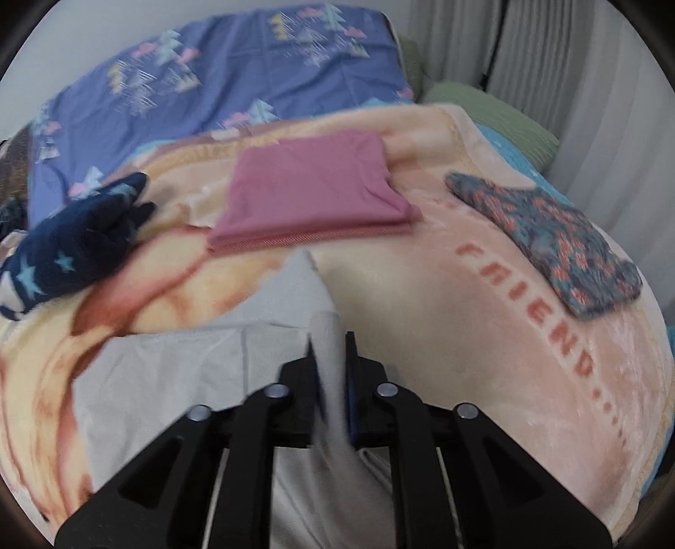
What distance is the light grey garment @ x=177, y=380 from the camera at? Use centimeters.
12.9 cm
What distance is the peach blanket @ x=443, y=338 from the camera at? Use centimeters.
16.3 cm
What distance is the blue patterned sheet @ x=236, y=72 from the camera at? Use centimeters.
58.8 cm
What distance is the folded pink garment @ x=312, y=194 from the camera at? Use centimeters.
24.8 cm
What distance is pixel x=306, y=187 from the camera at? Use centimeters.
26.0 cm
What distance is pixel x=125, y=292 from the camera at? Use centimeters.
18.6 cm
